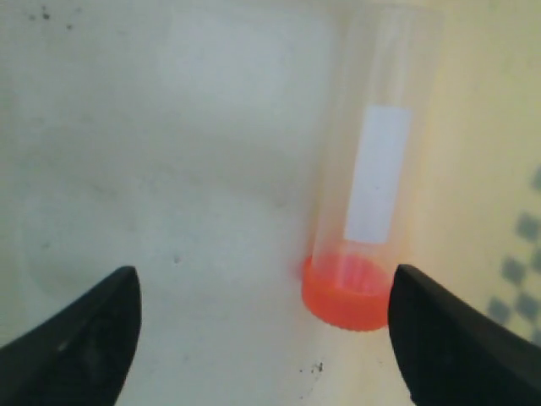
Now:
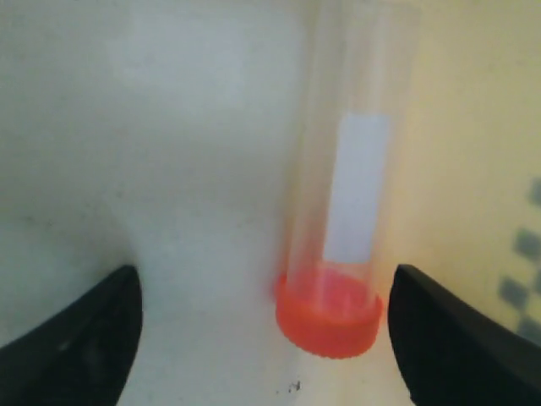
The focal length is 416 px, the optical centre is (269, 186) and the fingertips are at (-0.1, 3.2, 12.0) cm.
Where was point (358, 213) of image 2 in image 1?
[378, 198]
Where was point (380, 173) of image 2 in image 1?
[399, 163]
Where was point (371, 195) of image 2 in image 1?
[390, 182]
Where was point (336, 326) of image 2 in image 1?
[355, 299]
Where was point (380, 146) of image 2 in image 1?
[400, 138]
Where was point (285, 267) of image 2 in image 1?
[310, 249]
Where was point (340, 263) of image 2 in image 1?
[360, 243]
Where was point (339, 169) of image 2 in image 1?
[361, 157]
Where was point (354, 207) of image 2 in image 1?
[374, 192]
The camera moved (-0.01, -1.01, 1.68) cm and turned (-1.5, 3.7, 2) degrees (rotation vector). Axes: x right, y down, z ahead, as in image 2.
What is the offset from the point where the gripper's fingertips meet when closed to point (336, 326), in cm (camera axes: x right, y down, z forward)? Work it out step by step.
Same point in image 1: (355, 299)
Lens distortion: small
Without the rotation = (355, 299) rotated by (1.5, -3.7, -2) degrees = (330, 284)
Disparity in y = 284 - 326 = -42 px
Pixels from centre = 284 - 186 = 98 px
Depth = (focal length * move down - pixels from centre * move ahead) / disparity = (416 * (-1.01) - 98 * 1.68) / (-42) = (-420.16 - 164.64) / (-42) = -584.8 / (-42) = 13.9 cm
Right of the camera = (x - centre x) * depth / focal length = (336 - 269) * 13.9 / 416 = 2.2 cm
Down from the camera = (y - centre y) * depth / focal length = (326 - 186) * 13.9 / 416 = 4.7 cm
From the fingertips = (right, down, depth) - fingertips = (2.2, 4.7, 13.9) - (-0.1, 3.2, 12.0) = (2.3, 1.5, 1.9) cm
Between the fingers? no
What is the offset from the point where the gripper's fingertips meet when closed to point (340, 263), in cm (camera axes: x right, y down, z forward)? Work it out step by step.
Same point in image 1: (360, 243)
Lens distortion: small
Without the rotation = (360, 243) rotated by (1.5, -3.7, -2) degrees = (334, 229)
Disparity in y = 229 - 263 = -34 px
Pixels from centre = 229 - 186 = 43 px
Depth = (focal length * move down - pixels from centre * move ahead) / disparity = (416 * (-1.01) - 43 * 1.68) / (-34) = (-420.16 - 72.24) / (-34) = -492.4 / (-34) = 14.5 cm
Right of the camera = (x - centre x) * depth / focal length = (340 - 269) * 14.5 / 416 = 2.5 cm
Down from the camera = (y - centre y) * depth / focal length = (263 - 186) * 14.5 / 416 = 2.7 cm
From the fingertips = (right, down, depth) - fingertips = (2.5, 2.7, 14.5) - (-0.1, 3.2, 12.0) = (2.6, -0.5, 2.5) cm
Between the fingers? no
